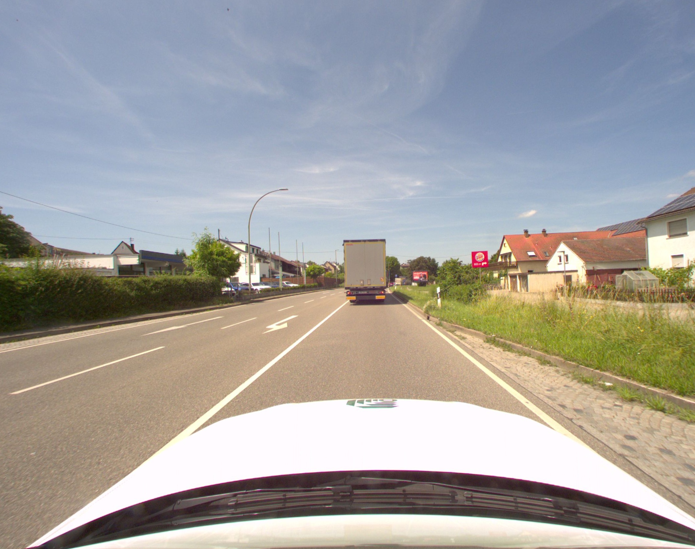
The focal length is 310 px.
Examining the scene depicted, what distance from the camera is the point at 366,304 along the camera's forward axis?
63.4 ft

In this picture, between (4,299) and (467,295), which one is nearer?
(4,299)

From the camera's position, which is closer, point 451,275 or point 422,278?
point 451,275

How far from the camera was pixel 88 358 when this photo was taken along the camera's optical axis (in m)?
6.85

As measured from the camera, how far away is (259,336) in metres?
8.77

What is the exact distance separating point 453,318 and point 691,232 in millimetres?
26811

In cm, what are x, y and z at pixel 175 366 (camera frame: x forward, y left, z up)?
(596, 316, -168)

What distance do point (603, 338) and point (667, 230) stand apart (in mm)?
29344

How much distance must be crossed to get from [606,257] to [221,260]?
41.2m

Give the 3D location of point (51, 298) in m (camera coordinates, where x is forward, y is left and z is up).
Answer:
(12.07, 10.72, -0.86)

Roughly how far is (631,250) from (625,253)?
132 cm

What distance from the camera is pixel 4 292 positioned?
35.8 feet

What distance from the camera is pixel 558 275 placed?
119 ft

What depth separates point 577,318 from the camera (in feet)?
23.6

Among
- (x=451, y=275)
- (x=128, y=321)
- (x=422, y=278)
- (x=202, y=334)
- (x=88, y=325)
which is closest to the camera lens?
(x=202, y=334)

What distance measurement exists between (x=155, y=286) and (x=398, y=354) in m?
15.2

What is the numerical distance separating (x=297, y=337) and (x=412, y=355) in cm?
356

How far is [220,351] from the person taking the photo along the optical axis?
7153 millimetres

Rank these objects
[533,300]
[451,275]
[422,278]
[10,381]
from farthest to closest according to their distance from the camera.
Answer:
1. [422,278]
2. [451,275]
3. [533,300]
4. [10,381]

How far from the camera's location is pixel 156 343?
8219 mm

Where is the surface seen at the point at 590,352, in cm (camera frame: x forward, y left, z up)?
(496, -409, -130)

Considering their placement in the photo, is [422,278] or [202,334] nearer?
[202,334]

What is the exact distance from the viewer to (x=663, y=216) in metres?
24.2
